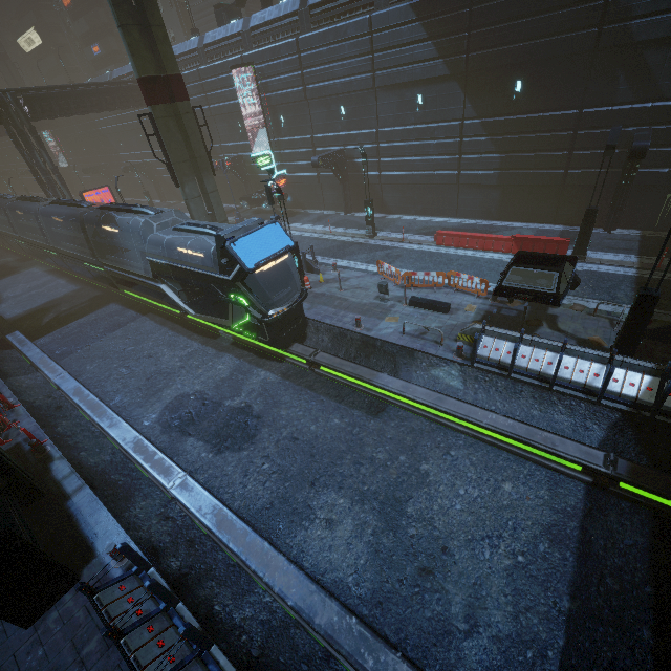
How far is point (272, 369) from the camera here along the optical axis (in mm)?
14867

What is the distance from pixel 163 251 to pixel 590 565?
18663mm

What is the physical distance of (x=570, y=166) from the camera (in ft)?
61.0

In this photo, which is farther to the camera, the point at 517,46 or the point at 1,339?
the point at 1,339

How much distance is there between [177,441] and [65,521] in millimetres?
3703

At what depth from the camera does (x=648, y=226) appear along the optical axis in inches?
718

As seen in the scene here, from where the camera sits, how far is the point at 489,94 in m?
19.2

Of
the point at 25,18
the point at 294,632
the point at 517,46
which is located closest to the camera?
the point at 294,632

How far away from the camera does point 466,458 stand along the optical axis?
10.1 m

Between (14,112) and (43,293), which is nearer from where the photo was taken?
(43,293)

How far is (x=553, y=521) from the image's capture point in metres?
8.45

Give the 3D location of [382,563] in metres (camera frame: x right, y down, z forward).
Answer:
(1.14, 5.59, 8.23)

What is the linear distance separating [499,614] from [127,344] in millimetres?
19420

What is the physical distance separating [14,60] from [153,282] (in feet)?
353

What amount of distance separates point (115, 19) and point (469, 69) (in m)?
17.6

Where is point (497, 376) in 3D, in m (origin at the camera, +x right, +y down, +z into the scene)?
(5.49, 1.40, 11.37)

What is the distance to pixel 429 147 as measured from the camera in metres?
22.3

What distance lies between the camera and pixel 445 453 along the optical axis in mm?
10391

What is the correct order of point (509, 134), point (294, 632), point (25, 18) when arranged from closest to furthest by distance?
point (294, 632)
point (509, 134)
point (25, 18)

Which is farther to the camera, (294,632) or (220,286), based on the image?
(220,286)

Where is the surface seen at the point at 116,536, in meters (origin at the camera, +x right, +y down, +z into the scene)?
(-5.60, 5.14, 8.59)

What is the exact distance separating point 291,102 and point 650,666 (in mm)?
33138

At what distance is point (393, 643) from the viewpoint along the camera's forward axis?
7.03m
